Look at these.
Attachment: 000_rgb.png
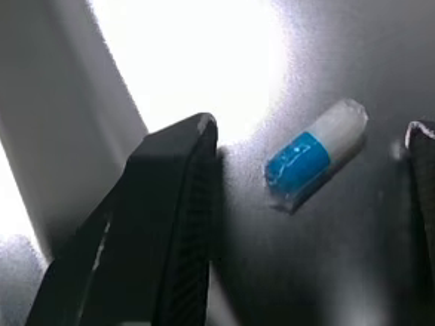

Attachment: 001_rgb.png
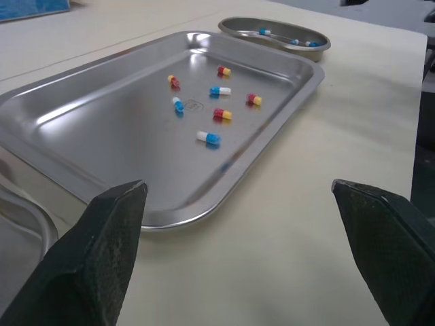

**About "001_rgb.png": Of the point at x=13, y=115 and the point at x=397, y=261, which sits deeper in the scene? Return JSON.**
{"answer": "point at x=13, y=115"}

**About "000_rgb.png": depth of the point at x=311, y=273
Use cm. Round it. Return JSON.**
{"answer_cm": 10}

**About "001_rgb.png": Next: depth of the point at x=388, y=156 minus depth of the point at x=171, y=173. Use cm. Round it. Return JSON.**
{"answer_cm": 4}

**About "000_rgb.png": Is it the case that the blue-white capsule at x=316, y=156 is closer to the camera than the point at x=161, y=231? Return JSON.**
{"answer": false}

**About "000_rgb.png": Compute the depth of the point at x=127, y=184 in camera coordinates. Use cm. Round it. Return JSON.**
{"answer_cm": 9}

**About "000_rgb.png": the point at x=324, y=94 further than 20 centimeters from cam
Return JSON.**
{"answer": false}

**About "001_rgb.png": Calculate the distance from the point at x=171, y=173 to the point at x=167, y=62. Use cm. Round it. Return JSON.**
{"answer_cm": 20}

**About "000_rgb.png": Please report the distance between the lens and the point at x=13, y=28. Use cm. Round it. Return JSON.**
{"answer_cm": 11}

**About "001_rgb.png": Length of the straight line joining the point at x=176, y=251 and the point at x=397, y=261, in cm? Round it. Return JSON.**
{"answer_cm": 11}

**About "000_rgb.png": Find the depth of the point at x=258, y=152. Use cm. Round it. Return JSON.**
{"answer_cm": 11}

